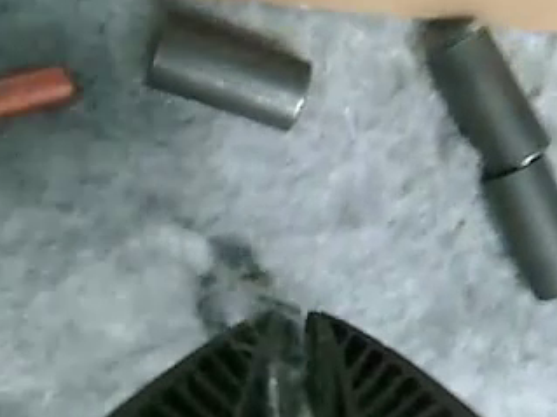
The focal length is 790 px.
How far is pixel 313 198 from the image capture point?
0.629 ft

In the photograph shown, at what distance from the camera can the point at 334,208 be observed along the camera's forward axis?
193 millimetres

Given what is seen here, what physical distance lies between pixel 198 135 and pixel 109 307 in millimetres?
44

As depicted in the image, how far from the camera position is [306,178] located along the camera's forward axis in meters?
0.192

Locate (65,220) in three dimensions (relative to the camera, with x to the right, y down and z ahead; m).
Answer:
(-0.047, 0.003, 0.179)

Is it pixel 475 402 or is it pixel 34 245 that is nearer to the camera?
pixel 34 245

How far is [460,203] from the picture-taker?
20.0 cm

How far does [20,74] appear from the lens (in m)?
0.174

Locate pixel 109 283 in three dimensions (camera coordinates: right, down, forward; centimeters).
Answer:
(-3.7, 1.7, 18.1)

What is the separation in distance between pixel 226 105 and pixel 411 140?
1.95 inches

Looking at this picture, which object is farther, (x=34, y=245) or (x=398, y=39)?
(x=398, y=39)

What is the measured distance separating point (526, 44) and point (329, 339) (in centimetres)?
12.5

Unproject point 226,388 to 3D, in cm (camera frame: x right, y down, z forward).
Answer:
(-0.7, 2.5, 11.2)

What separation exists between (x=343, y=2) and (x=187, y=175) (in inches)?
2.21

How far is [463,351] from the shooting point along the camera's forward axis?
0.650ft

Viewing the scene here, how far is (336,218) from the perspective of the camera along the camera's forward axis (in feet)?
0.632

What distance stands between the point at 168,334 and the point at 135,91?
2.20 inches

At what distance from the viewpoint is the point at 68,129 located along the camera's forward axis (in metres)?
0.180

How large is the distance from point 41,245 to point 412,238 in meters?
0.087

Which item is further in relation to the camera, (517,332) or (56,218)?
(517,332)

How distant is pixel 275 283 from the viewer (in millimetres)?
188
